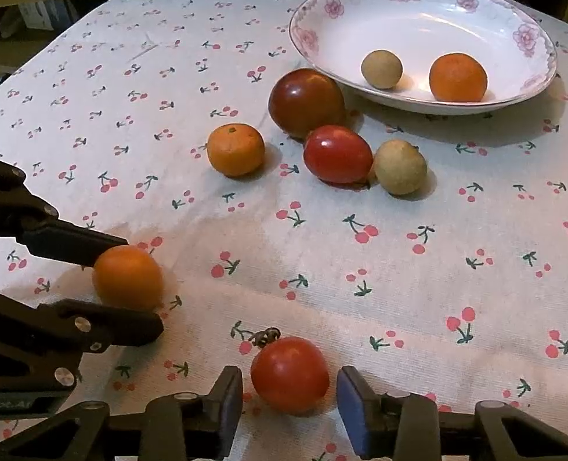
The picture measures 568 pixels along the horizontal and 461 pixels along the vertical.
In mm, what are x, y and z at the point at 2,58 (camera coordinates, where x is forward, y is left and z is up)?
(725, 600, 386)

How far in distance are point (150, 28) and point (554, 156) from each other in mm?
355

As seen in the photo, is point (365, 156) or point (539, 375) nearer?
point (539, 375)

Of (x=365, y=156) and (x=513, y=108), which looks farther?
(x=513, y=108)

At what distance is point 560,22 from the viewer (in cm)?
30.7

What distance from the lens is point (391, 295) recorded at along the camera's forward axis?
0.182m

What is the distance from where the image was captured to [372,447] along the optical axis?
92 mm

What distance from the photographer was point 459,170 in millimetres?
219

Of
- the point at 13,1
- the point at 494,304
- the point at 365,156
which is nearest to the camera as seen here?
the point at 494,304

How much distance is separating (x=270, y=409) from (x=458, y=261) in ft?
0.352

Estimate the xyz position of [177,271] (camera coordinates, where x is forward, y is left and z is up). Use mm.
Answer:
(205, 52, -20)

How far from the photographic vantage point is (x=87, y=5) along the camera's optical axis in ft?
2.161

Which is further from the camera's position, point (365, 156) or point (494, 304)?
point (365, 156)

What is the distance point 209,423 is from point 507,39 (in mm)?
319

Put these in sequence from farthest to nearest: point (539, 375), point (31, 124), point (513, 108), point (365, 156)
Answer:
point (31, 124), point (513, 108), point (365, 156), point (539, 375)

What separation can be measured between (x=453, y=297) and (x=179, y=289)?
0.415 ft

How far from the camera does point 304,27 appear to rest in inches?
10.87

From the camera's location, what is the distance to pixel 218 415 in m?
0.096

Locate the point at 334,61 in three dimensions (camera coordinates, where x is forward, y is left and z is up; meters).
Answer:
(0.276, -0.034, 0.115)

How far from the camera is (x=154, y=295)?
0.612 feet

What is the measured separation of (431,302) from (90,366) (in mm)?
158

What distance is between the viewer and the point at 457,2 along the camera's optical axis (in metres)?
0.295

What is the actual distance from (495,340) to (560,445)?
10.9 centimetres
